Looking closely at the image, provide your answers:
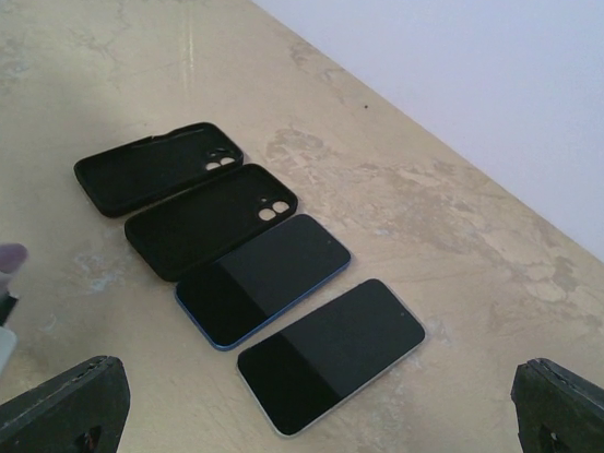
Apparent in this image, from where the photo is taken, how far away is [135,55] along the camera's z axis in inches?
21.91

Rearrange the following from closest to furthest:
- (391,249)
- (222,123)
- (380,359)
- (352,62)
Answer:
(380,359), (391,249), (222,123), (352,62)

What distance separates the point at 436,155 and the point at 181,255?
334mm

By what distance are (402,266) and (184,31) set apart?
46.4 centimetres

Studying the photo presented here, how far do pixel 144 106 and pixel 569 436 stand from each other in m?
0.51

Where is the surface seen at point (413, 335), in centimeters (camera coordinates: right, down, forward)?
(9.1, 8.9, 34.5)

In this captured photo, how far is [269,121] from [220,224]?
0.574 ft

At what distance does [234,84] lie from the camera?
552mm

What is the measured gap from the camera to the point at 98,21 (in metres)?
0.59

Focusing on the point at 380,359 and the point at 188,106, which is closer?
the point at 380,359

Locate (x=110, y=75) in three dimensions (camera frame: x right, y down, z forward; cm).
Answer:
(-22.8, -17.9, 51.8)

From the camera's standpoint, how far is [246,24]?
2.176 ft

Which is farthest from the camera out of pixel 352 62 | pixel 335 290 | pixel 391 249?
pixel 352 62

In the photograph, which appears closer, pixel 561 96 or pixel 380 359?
pixel 380 359

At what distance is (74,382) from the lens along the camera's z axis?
0.259ft

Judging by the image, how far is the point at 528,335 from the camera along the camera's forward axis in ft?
1.23

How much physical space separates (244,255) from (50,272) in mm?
151

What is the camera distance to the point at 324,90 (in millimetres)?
580

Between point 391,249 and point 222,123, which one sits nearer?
point 391,249

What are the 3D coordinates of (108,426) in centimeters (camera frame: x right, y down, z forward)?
(-4.0, 4.2, 8.9)

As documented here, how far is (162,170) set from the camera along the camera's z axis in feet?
1.40

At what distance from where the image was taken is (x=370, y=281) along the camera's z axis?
375 millimetres

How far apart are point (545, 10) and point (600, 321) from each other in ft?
1.00
